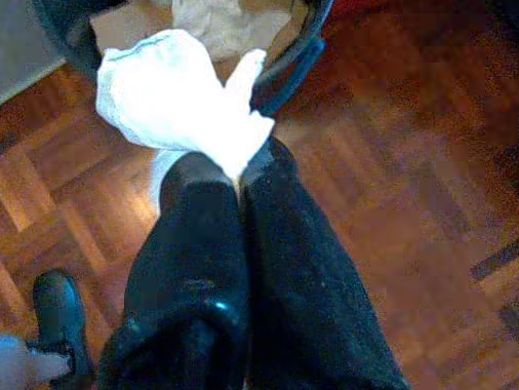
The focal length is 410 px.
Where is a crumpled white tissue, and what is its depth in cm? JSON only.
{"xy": [176, 101], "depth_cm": 8.7}
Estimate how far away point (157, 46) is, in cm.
9.1
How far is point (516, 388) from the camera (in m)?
0.63
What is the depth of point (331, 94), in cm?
66.4
